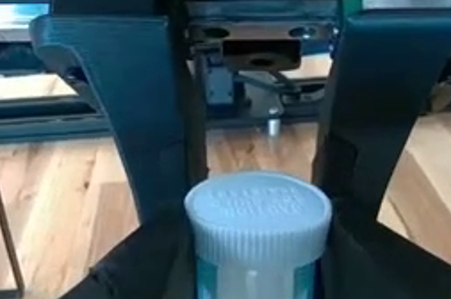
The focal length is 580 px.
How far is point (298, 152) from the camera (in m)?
0.579
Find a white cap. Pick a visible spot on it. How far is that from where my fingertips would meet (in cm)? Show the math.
Where the fingertips would meet: pixel (267, 230), depth ≈ 11.0 cm
White cap: pixel (259, 214), depth ≈ 9.7 cm
Ahead = object depth - fingertip depth = 9.7 - 11.0 = -1.3 cm
Right of the fingertips ≈ -0.2 cm
Down from the fingertips ≈ -0.5 cm
Total distance = √(ahead² + right² + down²) = √((-1.3)² + (-0.2)² + (-0.5)²) = 1.4 cm
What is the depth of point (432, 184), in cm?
52.0
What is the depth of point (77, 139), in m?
0.629
